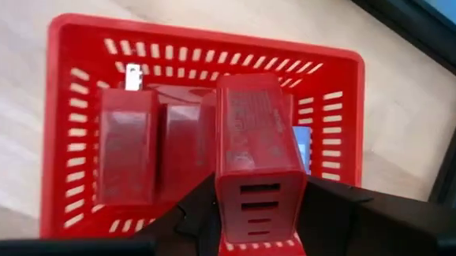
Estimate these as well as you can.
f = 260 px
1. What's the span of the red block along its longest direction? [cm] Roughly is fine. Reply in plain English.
Based on the photo, the length of the red block is estimated at 7 centimeters.
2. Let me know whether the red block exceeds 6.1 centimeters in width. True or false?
false
